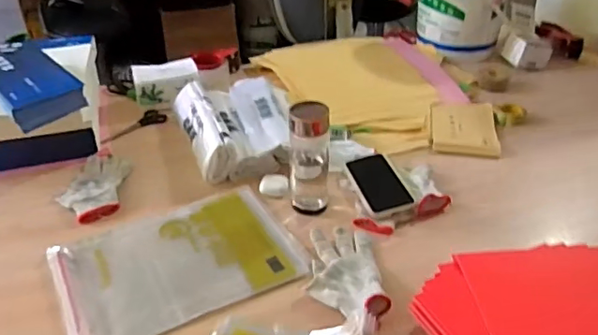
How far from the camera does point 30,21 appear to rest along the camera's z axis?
244.3 cm

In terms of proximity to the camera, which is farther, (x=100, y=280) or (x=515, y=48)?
(x=515, y=48)

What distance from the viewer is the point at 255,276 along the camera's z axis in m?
0.78

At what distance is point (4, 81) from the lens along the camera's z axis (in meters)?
0.98

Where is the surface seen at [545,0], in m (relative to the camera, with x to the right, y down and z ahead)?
(0.728, -0.495, 1.587)

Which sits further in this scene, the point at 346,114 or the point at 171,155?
the point at 346,114

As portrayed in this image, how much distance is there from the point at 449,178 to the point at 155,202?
0.54 metres

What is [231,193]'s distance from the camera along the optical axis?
94.0cm

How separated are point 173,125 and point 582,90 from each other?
0.99 metres

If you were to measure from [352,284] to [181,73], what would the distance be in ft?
2.17

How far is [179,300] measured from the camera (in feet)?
2.46

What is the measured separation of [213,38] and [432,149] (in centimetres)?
197.6

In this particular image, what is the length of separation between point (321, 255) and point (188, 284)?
0.20 meters

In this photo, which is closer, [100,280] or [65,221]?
[100,280]

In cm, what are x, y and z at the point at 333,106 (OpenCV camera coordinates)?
(7.7, -13.9, 121.5)

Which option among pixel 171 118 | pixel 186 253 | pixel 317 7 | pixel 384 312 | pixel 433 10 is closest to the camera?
pixel 384 312

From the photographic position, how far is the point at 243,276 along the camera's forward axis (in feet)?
2.56

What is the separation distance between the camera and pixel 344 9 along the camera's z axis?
1.56 meters

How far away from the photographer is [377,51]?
1397mm

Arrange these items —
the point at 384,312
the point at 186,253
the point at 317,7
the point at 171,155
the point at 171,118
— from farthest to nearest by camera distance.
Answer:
the point at 317,7
the point at 171,118
the point at 171,155
the point at 186,253
the point at 384,312

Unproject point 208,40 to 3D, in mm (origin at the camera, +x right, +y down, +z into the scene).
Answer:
(-473, -664, 2803)

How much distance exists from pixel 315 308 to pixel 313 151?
26.0 cm

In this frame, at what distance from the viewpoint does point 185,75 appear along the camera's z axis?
119.0 centimetres
